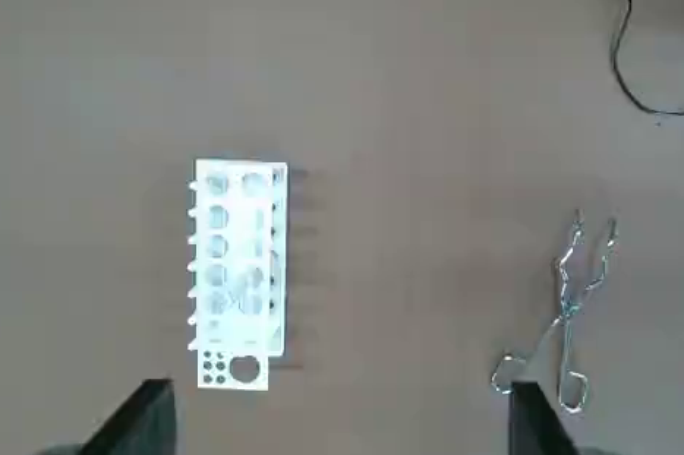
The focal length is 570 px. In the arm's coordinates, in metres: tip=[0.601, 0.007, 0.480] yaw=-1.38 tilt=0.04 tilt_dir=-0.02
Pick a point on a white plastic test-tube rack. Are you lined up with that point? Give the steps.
White plastic test-tube rack: at (240, 277)
Where the gripper would land: (372, 214)
Gap right in the picture ~ -0.125 m
Gap up in the picture ~ -0.050 m
Picture right, in the arm's axes = (cos(yaw), sin(yaw)) = (cos(-1.38), sin(-1.38)) = (0.190, -0.982)
Picture up, in the arm's axes = (-sin(yaw), cos(yaw)) = (0.982, 0.190)
Move = gap right * picture right + gap up * picture up = -0.125 * (0.190, -0.982) + (-0.050) * (0.982, 0.190) = (-0.073, 0.113) m
Target = tip + move = (0.601, 0.007) + (-0.073, 0.113) = (0.528, 0.120) m
Length of the move = sqrt((-0.073)**2 + 0.113**2) = 0.135 m
Lined up (within 0.02 m)? 0.135 >= 0.02, so no
